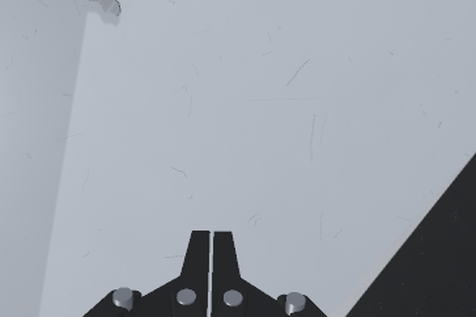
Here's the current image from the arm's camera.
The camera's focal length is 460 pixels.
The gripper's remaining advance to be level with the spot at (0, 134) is 4.3 inches.
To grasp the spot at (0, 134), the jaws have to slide left.
